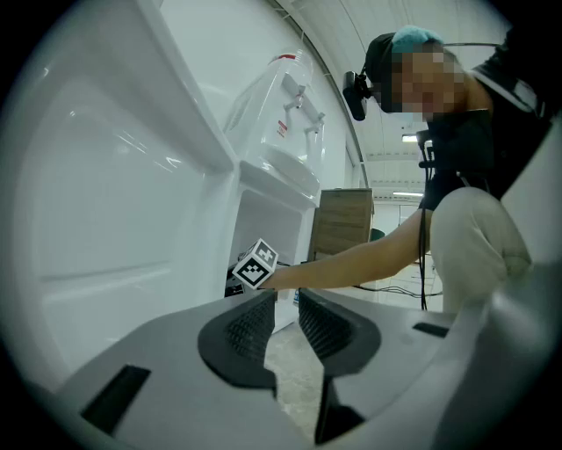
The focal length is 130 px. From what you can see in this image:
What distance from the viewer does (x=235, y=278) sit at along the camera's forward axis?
277 mm

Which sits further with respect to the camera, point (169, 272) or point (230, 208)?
point (230, 208)

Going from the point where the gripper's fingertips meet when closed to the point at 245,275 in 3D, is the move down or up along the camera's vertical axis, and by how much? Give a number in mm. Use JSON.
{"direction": "down", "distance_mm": 49}

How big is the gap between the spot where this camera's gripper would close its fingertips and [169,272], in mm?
159

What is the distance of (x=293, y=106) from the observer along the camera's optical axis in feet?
0.993

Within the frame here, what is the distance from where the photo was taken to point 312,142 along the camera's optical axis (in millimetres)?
416

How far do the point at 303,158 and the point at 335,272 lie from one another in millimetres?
341

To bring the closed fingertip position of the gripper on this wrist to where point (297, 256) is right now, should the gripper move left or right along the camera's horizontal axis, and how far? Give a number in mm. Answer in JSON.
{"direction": "right", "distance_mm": 45}

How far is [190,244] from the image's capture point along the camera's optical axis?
164 millimetres

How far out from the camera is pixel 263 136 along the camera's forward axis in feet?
0.762

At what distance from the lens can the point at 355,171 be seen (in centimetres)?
275.7

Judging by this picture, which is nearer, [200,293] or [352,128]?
[200,293]

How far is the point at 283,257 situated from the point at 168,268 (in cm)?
33.7

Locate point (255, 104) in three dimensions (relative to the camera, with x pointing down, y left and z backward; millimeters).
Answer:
(-273, 59, -235)

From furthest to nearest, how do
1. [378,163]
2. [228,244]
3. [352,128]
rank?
[378,163] → [352,128] → [228,244]

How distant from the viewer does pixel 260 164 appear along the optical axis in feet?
0.766

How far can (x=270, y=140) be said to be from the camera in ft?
0.929

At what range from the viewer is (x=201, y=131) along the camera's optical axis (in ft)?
0.378

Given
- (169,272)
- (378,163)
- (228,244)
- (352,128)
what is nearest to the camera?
(169,272)

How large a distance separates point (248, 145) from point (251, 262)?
0.219 m

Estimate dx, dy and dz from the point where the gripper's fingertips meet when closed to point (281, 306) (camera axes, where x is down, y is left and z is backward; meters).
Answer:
(0.211, 0.007, -0.281)

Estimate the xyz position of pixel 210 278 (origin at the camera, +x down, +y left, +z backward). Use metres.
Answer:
(0.085, 0.113, -0.190)

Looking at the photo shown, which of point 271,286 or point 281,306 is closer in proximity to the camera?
point 271,286

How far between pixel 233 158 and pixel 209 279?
19.5cm

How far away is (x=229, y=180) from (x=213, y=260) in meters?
0.129

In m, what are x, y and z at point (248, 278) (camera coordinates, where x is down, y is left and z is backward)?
(0.109, 0.066, -0.258)

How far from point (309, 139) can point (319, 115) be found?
0.089 m
